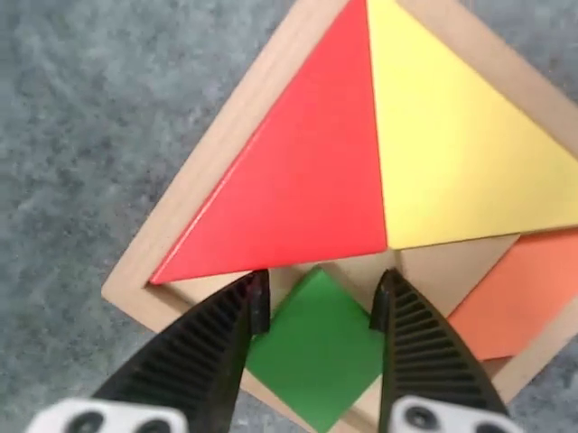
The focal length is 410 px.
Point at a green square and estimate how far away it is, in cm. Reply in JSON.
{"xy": [316, 362], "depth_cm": 11.9}
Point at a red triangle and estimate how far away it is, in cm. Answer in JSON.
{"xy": [298, 172], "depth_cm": 11.1}
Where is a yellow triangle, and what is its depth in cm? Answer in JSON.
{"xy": [461, 145], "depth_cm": 11.0}
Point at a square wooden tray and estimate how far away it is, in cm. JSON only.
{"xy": [246, 118], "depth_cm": 10.9}
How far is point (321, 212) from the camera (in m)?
0.114
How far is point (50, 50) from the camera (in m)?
0.112
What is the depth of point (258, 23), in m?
0.111
